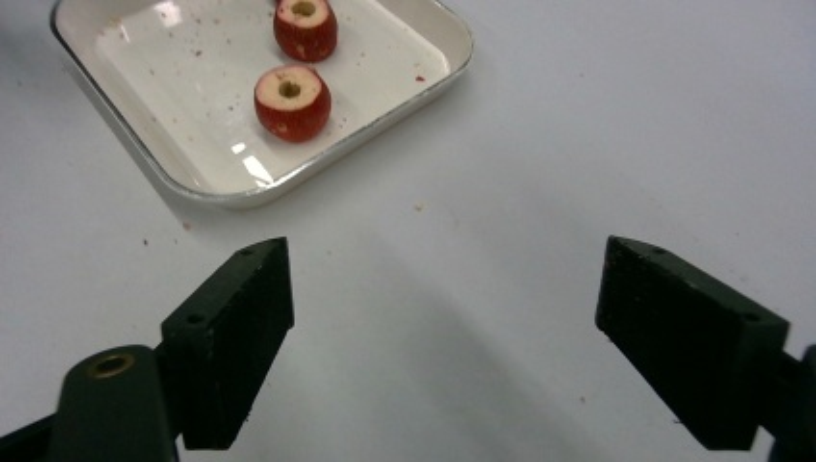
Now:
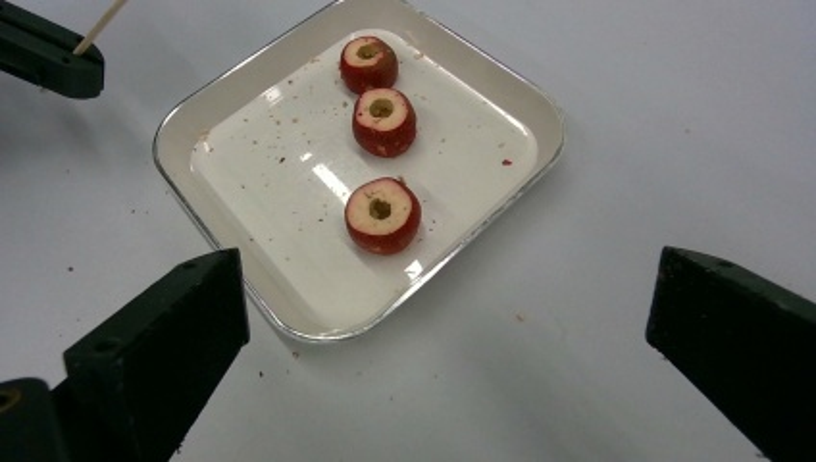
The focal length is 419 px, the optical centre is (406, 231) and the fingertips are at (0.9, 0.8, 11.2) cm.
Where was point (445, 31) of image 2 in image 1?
out of view
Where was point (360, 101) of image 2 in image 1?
[283, 1]
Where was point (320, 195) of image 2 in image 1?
[233, 87]
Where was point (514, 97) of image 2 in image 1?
[432, 23]
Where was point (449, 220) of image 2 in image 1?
[358, 118]
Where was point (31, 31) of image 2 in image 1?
out of view
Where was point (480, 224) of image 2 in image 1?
[385, 114]
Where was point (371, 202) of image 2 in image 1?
[281, 83]
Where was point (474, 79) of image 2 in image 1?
[399, 9]
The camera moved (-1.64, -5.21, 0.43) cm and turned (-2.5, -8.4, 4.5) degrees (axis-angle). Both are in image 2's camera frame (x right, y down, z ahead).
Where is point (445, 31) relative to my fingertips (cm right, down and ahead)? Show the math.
Match in image 1: out of view, so can't triangulate
Depth by eye ≈ 20.9 cm
Right of the camera = (x - centre x) · depth / focal length = (445 - 406) · 20.9 / 419 = 1.9 cm
Down from the camera = (y - centre y) · depth / focal length = (31 - 231) · 20.9 / 419 = -10.0 cm
Offset = (right, down, depth) - fingertips = (1.9, -10.0, 20.9) - (0.9, 0.8, 11.2) = (1.0, -10.8, 9.7) cm
Is that point where the fingertips would close? no
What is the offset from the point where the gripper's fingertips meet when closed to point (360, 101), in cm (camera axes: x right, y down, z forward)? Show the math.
Match in image 1: (283, 1)
Lens distortion: small
Without the rotation = (283, 1) rotated by (2.5, 8.4, -4.5) degrees = (327, -7)
Disparity in y = -7 - 101 = -108 px
Pixels from centre = -7 - 231 = -238 px
Depth = (focal length · move down - pixels from centre · move ahead) / disparity = (419 · (-5.21) - (-238) · 0.43) / (-108) = (-2182.99 - (-102.34)) / (-108) = -2080.65 / (-108) = 19.3 cm
Right of the camera = (x - centre x) · depth / focal length = (360 - 406) · 19.3 / 419 = -2.1 cm
Down from the camera = (y - centre y) · depth / focal length = (101 - 231) · 19.3 / 419 = -6.0 cm
Offset = (right, down, depth) - fingertips = (-2.1, -6.0, 19.3) - (0.9, 0.8, 11.2) = (-3.0, -6.8, 8.1) cm
Is that point where the fingertips would close? no
